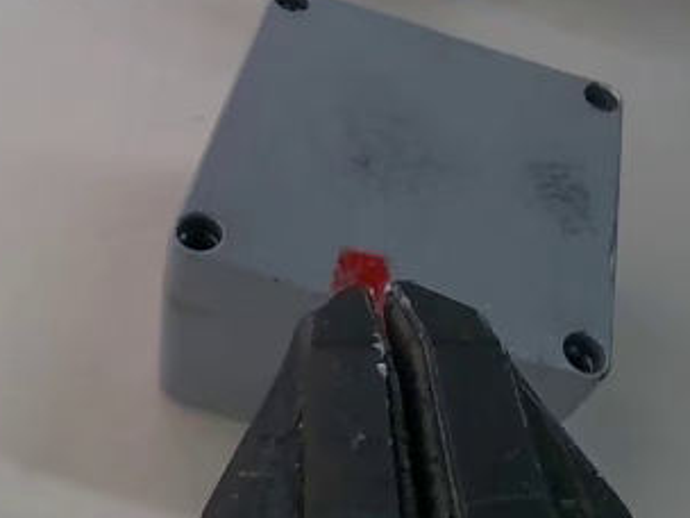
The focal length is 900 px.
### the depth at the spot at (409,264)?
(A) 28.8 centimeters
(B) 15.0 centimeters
B

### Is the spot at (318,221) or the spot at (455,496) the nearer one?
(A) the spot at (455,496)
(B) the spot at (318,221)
A

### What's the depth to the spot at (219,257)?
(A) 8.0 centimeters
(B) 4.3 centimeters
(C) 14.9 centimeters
C

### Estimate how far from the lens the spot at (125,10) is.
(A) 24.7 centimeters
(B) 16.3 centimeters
A

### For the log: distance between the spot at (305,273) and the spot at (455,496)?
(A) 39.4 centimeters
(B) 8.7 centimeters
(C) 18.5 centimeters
B

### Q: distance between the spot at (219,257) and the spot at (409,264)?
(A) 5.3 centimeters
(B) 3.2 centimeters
B

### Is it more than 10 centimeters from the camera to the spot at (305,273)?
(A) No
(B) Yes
B

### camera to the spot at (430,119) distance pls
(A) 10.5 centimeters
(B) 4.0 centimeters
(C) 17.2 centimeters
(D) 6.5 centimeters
C

